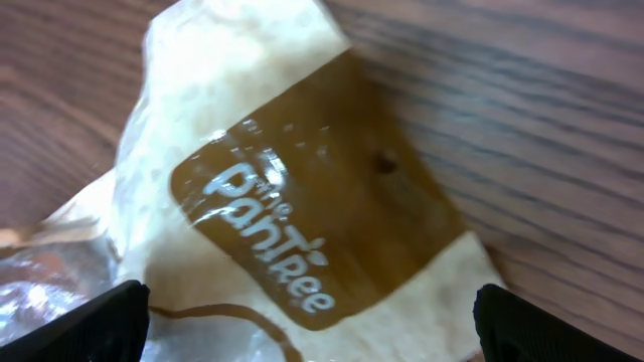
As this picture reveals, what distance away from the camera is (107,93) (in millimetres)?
138

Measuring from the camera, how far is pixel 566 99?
0.104m

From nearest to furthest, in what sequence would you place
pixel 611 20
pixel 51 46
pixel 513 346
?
pixel 513 346
pixel 611 20
pixel 51 46

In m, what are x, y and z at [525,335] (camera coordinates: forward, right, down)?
(0.073, 0.047, 0.035)

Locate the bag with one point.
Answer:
(293,191)

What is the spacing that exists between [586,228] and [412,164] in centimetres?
6.2

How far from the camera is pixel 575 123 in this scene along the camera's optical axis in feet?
0.344

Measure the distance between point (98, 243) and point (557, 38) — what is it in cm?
18.6

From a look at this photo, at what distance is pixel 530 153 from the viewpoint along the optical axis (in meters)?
0.109

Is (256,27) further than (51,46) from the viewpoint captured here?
No

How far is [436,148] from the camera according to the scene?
0.376 feet

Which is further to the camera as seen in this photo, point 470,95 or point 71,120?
point 71,120

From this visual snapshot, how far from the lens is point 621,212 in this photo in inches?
4.17

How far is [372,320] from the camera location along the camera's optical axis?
0.113 meters

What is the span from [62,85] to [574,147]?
20.2 centimetres

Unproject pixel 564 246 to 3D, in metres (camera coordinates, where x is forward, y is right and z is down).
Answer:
(0.111, 0.084, 0.023)

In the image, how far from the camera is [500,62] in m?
0.107

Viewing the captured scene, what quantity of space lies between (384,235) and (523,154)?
0.055m
